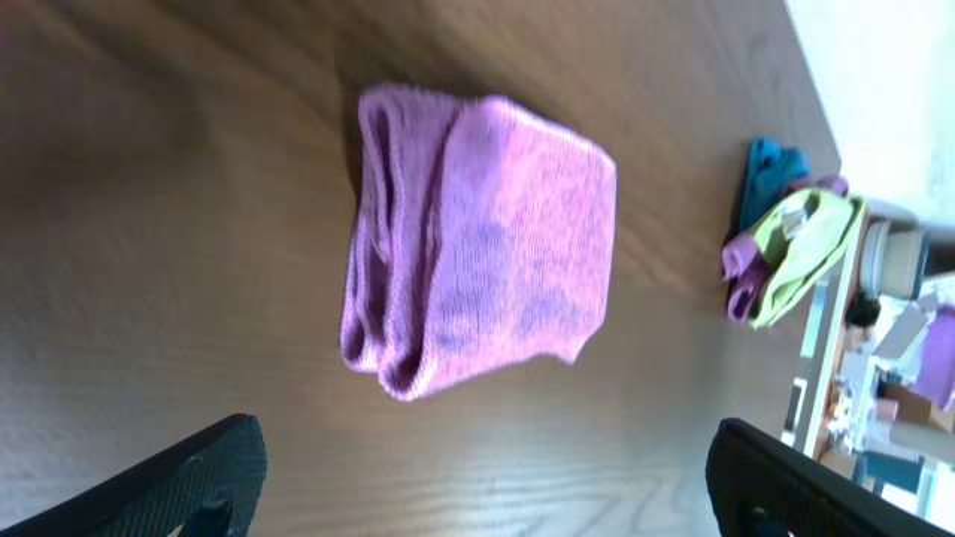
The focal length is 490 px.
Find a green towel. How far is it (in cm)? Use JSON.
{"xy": [800, 255], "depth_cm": 48.8}
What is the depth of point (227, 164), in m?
0.16
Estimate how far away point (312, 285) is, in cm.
18.4
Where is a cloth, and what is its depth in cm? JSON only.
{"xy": [482, 239], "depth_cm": 19.1}
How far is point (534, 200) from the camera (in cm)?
21.1
